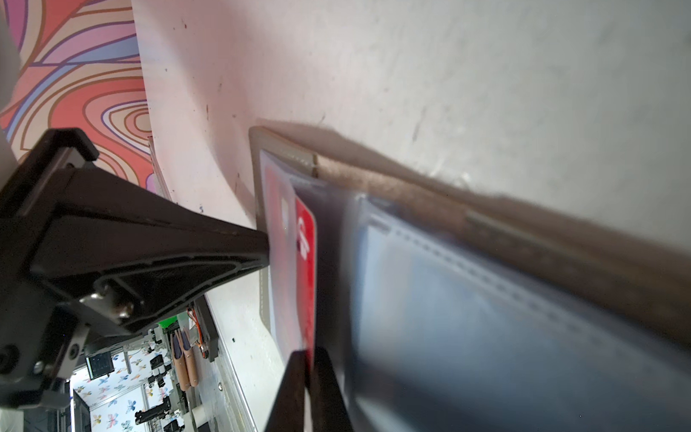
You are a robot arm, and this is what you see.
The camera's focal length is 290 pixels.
**Question:** Find which of the spot at (102, 275) and the spot at (79, 23) lies farther from the camera. Answer in JSON.
**Answer:** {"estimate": "spot at (79, 23)"}

**Question:** What's the z-distance of the red credit card near (306, 265) from the camera? (in mm) Answer in JSON.
**Answer:** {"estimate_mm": 97}

**Question:** How far off is the spot at (171, 235) from whoever took this picture? (in mm) Answer in JSON.
**Answer:** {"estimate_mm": 109}

**Question:** The spot at (25, 217) vs the spot at (536, 3): is the first one farther from the camera? Answer in JSON.
**Answer:** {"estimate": true}

**Question:** Camera-to-spot at (247, 129) range? (in mm) Answer in JSON.
**Answer:** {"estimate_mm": 133}

**Question:** The spot at (334, 97) is how far from the camera? (in mm) Answer in JSON.
**Answer:** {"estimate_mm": 77}

**Question:** What's the spatial distance between the red credit card near (306, 265) and the spot at (334, 97)? (in mm) Answer in JSON.
**Answer:** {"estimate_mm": 51}

